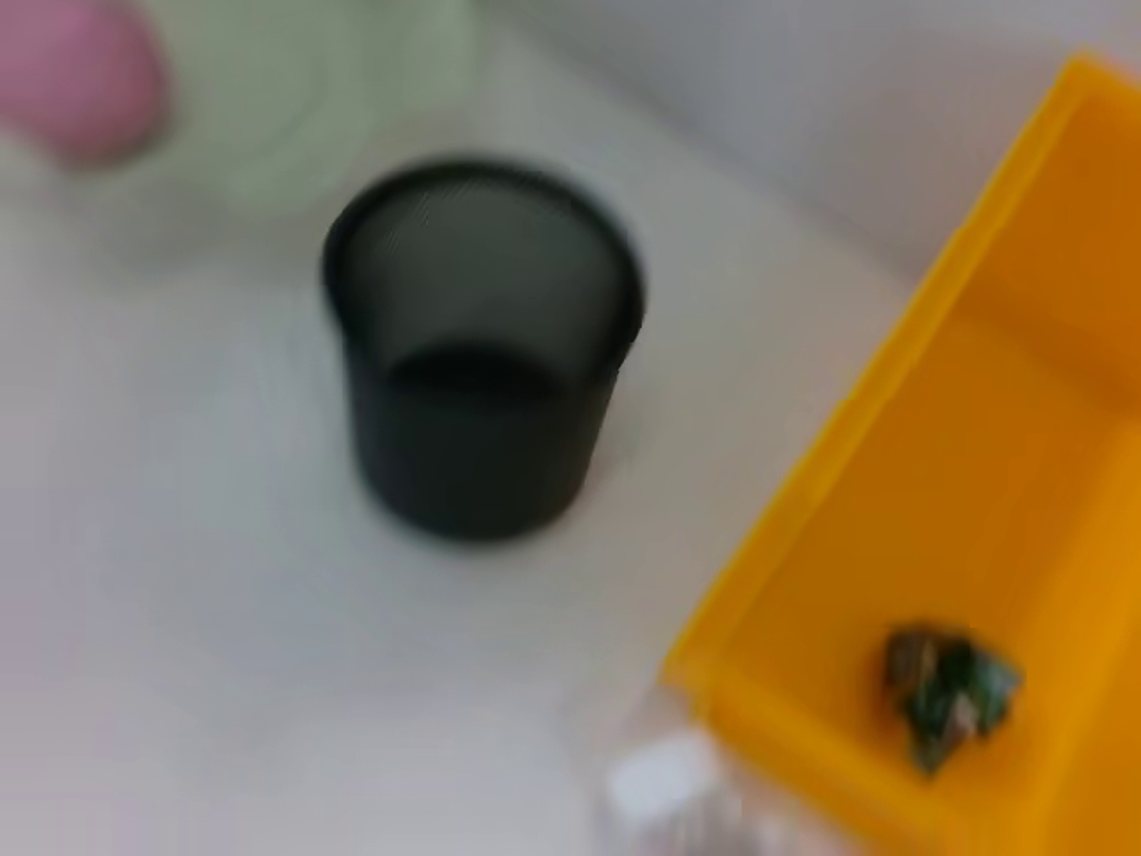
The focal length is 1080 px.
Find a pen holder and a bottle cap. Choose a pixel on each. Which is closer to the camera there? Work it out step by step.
Pen holder: pixel (484, 339), depth ≈ 37.3 cm
Bottle cap: pixel (660, 787), depth ≈ 32.0 cm
Compare the depths: 32.0 < 37.3
Closer to the camera: bottle cap
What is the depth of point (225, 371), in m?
0.374
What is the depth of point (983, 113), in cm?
37.9
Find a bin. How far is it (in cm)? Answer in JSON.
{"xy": [1001, 446], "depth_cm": 40.3}
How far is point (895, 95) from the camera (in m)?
0.392
